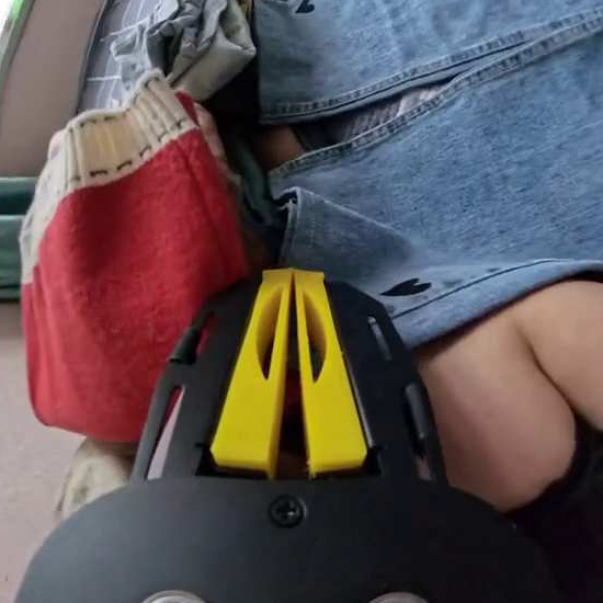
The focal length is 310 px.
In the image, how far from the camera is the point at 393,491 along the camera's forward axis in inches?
2.14

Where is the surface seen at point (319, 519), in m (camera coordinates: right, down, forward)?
(0.004, 0.041, 0.050)

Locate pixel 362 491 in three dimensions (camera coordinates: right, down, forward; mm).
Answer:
(12, 38, 55)

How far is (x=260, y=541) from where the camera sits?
0.152ft

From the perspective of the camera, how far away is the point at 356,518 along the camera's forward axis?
0.165 ft

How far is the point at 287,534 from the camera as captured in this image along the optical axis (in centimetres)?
4.8

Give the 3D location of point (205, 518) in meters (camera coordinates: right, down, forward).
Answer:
(-0.018, 0.041, 0.049)

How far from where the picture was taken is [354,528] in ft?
0.160

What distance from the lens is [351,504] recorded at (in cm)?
5.2

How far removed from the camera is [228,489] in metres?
0.054

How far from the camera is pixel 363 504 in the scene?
0.172 feet

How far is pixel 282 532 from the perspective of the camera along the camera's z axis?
0.048 metres
